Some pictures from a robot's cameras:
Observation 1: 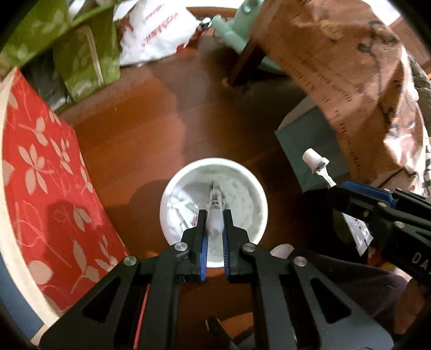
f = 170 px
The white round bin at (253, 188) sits 298 mm from the camera.
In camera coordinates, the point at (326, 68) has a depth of 198 mm.
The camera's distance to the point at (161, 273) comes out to 60 mm.
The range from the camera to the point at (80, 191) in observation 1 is 264 mm.
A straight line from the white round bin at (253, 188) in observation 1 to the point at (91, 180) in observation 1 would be 426 mm long.
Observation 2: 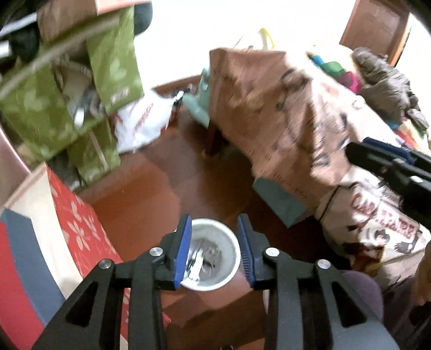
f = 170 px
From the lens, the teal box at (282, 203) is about 625 mm away.
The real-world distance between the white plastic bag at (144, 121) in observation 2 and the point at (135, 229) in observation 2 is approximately 451 mm.
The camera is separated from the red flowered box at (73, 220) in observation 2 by 312 mm.
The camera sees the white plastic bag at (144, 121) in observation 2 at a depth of 686 mm.
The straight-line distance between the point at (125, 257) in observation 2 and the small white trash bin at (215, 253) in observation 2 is 322 mm.
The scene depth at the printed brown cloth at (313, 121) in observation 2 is 292 mm.
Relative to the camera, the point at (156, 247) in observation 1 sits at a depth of 388 mm.
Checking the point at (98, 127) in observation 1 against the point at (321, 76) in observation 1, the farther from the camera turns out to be the point at (98, 127) in observation 1.
